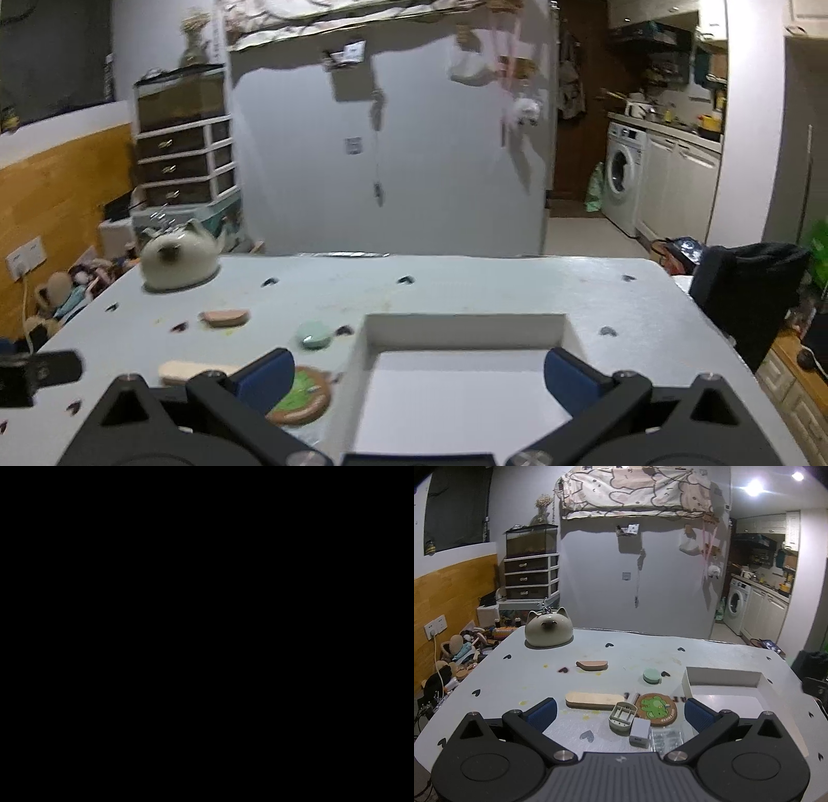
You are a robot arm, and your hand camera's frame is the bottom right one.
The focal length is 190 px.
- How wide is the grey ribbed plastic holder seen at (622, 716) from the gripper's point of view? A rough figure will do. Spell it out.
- five centimetres
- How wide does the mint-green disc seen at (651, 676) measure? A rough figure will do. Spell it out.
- five centimetres
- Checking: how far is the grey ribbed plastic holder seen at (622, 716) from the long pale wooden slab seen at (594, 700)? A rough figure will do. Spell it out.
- eight centimetres
